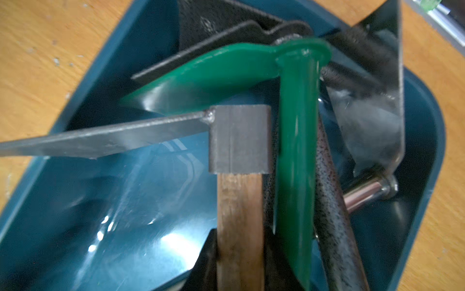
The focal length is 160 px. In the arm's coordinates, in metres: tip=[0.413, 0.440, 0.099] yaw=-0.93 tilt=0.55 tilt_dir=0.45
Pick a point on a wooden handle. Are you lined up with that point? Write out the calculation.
Wooden handle: at (239, 235)
Where the gripper would land: (236, 237)
Offset right in the picture ≈ -0.001 m
Offset up in the picture ≈ 0.013 m
Picture right, in the arm's axes = (cos(yaw), sin(yaw)) = (cos(-0.93), sin(-0.93)) = (0.598, -0.802)
Picture up, in the arm's axes = (-sin(yaw), cos(yaw)) = (0.802, 0.598)
Move = offset right * picture right + offset up * picture up = -0.001 * (0.598, -0.802) + 0.013 * (0.802, 0.598) = (0.010, 0.009) m
New position = tip + move = (0.413, 0.440) + (0.010, 0.009) = (0.423, 0.449) m
Distance to move = sqrt(0.010^2 + 0.009^2) = 0.013 m
Lined up (within 0.02 m)? 0.013 < 0.02, so yes
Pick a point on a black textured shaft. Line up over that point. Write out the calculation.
Black textured shaft: at (346, 277)
Where the gripper would land: (236, 237)
Offset right in the picture ≈ 0.058 m
Offset up in the picture ≈ -0.016 m
Picture right, in the arm's axes = (cos(yaw), sin(yaw)) = (cos(-0.93), sin(-0.93)) = (0.598, -0.802)
Picture up, in the arm's axes = (-sin(yaw), cos(yaw)) = (0.802, 0.598)
Move = offset right * picture right + offset up * picture up = 0.058 * (0.598, -0.802) + (-0.016) * (0.802, 0.598) = (0.022, -0.056) m
New position = tip + move = (0.413, 0.440) + (0.022, -0.056) = (0.435, 0.384) m
Distance to move = sqrt(0.022^2 + (-0.056)^2) = 0.060 m
Lined up to begin with (within 0.02 m)? 0.060 >= 0.02, so no
